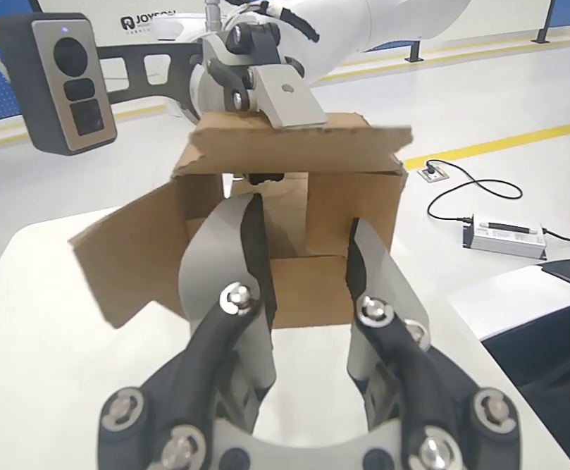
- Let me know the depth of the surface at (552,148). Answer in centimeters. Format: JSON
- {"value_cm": 168.9}
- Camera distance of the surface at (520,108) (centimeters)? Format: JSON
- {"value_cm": 207.7}
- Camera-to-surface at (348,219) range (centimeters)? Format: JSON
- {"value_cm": 13.1}
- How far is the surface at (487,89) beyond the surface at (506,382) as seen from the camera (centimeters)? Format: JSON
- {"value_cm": 205.2}
